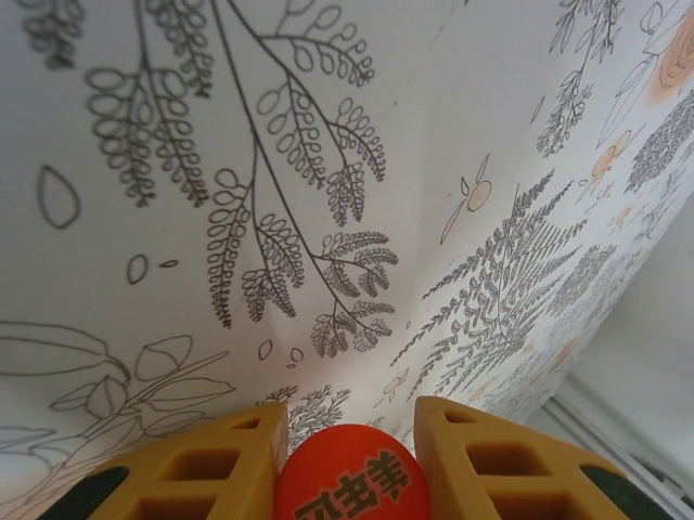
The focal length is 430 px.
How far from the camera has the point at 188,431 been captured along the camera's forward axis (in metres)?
0.07

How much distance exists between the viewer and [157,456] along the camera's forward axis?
6.7 centimetres

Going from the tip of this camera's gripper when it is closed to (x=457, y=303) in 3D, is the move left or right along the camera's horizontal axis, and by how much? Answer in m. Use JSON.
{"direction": "right", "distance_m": 0.034}

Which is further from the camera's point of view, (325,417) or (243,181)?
(325,417)

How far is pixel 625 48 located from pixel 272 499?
12.1cm

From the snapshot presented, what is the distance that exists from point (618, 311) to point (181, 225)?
1.824 ft

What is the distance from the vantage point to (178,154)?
0.05 metres

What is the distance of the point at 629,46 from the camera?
0.10 metres

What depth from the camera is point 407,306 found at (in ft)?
0.36

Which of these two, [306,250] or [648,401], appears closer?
[306,250]

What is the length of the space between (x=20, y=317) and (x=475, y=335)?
152mm

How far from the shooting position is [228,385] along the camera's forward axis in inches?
3.21

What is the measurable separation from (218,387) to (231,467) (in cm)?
1.5

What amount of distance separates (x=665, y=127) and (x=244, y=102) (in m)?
0.17

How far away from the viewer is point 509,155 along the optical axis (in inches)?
3.72

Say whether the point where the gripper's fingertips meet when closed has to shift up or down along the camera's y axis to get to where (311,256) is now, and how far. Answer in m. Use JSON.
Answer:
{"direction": "up", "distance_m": 0.036}

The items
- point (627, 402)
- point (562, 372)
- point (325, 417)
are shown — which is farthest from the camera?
point (627, 402)

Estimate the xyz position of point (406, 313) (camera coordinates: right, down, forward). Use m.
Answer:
(0.017, 0.014, 0.113)

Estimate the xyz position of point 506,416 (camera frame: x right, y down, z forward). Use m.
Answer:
(0.165, 0.157, 0.426)

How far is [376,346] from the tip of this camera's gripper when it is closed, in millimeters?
25

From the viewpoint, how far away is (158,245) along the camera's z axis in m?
0.05

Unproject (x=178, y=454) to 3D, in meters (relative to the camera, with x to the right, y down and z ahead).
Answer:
(-0.027, 0.032, 0.069)

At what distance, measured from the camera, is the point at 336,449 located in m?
0.09

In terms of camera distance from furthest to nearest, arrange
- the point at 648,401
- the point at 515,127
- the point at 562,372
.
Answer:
the point at 648,401
the point at 562,372
the point at 515,127

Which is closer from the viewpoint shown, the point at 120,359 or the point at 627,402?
the point at 120,359

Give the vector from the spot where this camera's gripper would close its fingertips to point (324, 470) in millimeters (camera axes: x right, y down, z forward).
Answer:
(-5, 6, -12)

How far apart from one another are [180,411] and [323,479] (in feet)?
0.10
